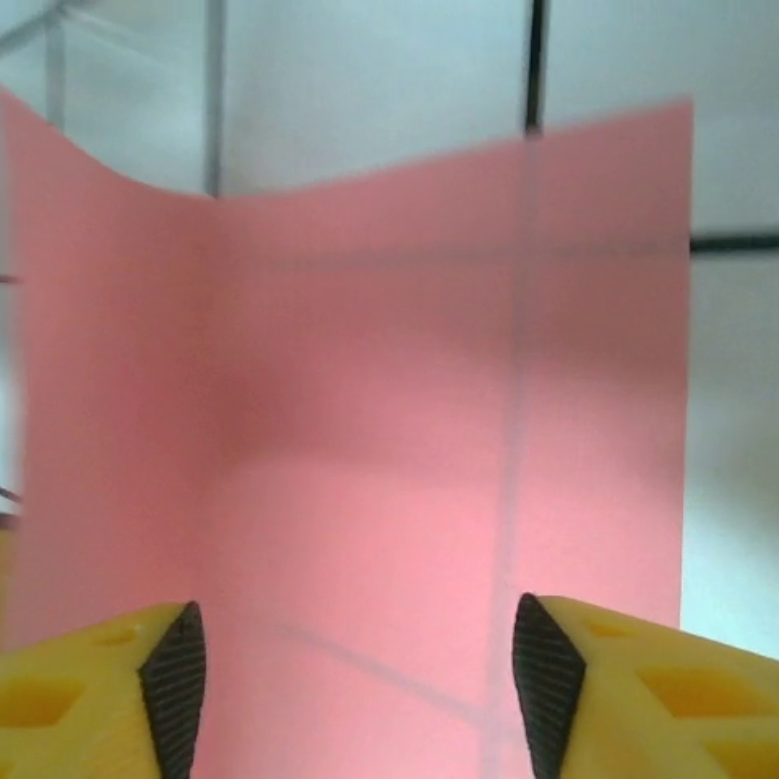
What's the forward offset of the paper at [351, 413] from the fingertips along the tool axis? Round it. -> 0.07 metres
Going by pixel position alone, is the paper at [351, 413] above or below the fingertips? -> above
